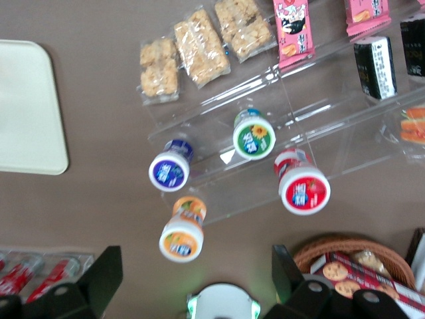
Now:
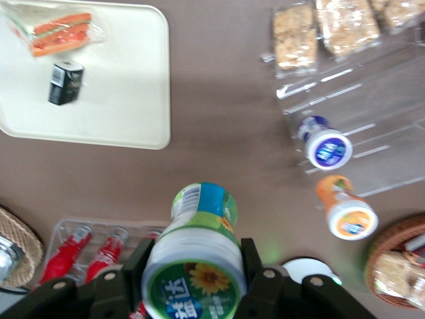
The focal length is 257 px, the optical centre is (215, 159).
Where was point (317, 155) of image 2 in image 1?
[156, 175]
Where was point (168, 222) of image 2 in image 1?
[81, 247]
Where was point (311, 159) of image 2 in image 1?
[151, 180]
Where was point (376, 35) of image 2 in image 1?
[224, 64]
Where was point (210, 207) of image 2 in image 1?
out of view
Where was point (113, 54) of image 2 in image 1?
[5, 86]
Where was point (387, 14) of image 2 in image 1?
[232, 46]
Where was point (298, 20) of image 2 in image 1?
[158, 51]
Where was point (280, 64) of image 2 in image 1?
[144, 91]
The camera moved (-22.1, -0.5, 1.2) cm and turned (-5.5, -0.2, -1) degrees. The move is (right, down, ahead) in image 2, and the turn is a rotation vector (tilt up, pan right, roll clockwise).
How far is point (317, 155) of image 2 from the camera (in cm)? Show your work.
In image 1: (156, 175)
Lens distortion: small
Without the rotation = (156, 175) rotated by (5.5, 0.2, 1) degrees = (157, 149)
Shift in x = 157 - 317 = -160 px
Pixels from centre = 157 - 215 = -58 px
Depth = (focal length · move right - pixels from centre · move ahead) / shift = (257 · (-22.1) - (-58) · 1.2) / (-160) = (-5679.7 - (-69.6)) / (-160) = -5610.1 / (-160) = 35.1 cm
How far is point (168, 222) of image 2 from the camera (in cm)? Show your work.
In image 1: (81, 247)
Lens distortion: small
Without the rotation = (81, 247) rotated by (5.5, 0.2, 1) degrees = (84, 218)
Shift in x = 84 - 168 = -84 px
Pixels from centre = 84 - 215 = -131 px
Depth = (focal length · move right - pixels from centre · move ahead) / shift = (257 · (-22.1) - (-131) · 1.2) / (-84) = (-5679.7 - (-157.2)) / (-84) = -5522.5 / (-84) = 65.7 cm
